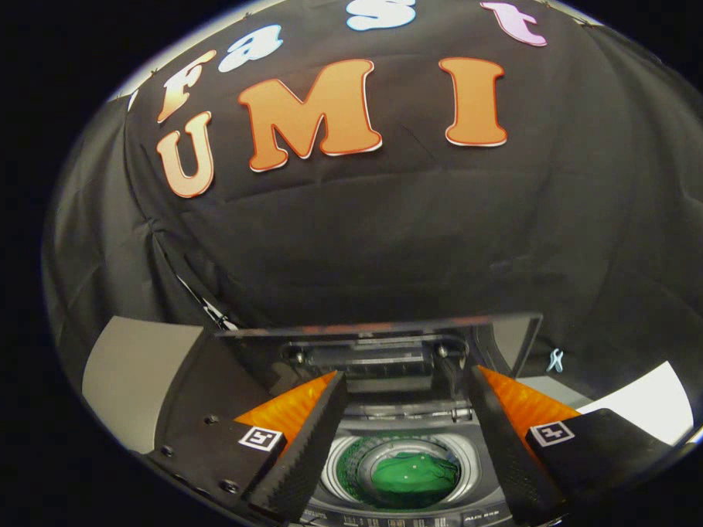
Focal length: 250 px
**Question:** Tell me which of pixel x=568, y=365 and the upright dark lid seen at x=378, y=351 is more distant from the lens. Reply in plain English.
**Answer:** I'd go with pixel x=568, y=365.

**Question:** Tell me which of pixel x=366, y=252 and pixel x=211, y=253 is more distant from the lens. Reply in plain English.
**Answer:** I'd go with pixel x=211, y=253.

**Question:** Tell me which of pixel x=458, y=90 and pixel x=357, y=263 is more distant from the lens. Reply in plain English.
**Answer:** I'd go with pixel x=357, y=263.

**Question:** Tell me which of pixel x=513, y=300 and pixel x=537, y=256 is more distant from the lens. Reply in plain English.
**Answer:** I'd go with pixel x=513, y=300.

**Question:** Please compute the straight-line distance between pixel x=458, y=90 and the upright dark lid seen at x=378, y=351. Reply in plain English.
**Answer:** About 644 mm apart.

